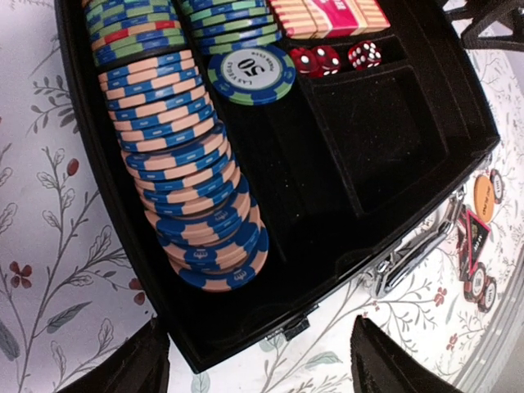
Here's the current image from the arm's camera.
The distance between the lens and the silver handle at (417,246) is 17.4 cm.
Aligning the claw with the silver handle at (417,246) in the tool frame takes 11.1 cm to the right and 2.2 cm down.
